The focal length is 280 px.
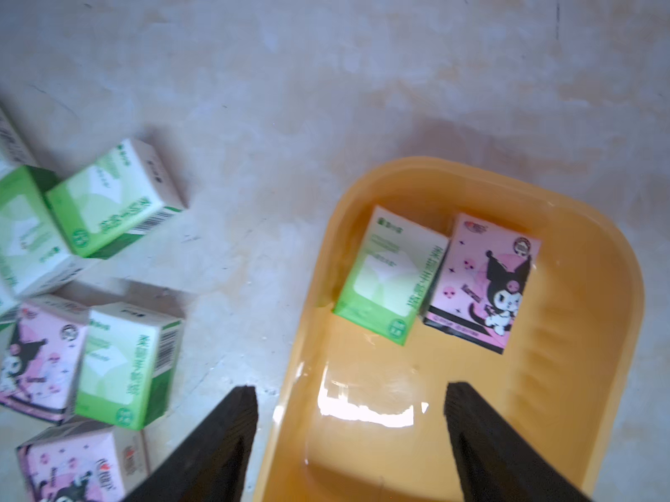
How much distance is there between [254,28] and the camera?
8.66 inches

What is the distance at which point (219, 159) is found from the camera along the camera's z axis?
22.3 centimetres

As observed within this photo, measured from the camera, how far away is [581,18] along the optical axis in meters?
0.199

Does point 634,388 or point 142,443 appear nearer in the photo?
point 634,388

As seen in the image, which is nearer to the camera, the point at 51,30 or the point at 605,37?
the point at 605,37

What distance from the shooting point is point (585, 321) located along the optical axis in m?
0.164

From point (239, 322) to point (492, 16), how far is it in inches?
11.40

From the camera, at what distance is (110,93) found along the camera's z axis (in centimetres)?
23.2

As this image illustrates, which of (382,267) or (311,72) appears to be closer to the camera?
(382,267)

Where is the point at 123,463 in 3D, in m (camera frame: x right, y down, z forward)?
(-0.153, 0.144, 0.212)

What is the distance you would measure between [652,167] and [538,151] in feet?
0.271

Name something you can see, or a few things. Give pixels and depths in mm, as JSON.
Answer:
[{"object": "yellow-orange storage box", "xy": [552, 391], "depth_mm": 174}]

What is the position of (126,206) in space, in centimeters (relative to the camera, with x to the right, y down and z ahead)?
(-14.5, -2.9, 20.1)

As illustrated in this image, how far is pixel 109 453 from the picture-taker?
0.207 metres

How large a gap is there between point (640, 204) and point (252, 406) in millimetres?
282

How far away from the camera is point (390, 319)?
0.181m

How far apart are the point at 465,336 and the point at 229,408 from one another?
0.485 ft

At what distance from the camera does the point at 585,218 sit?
0.140 metres
